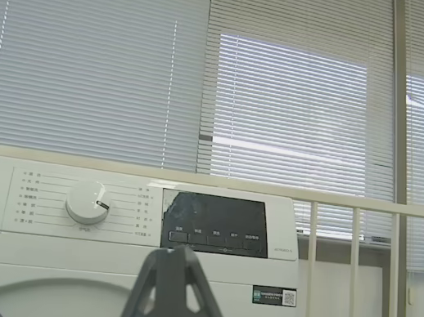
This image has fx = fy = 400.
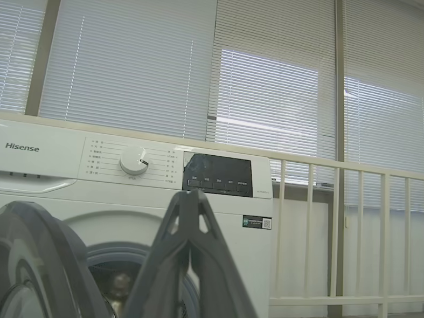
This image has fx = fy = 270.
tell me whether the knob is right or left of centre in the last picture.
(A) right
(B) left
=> B
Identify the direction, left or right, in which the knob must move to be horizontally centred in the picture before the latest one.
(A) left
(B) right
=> B
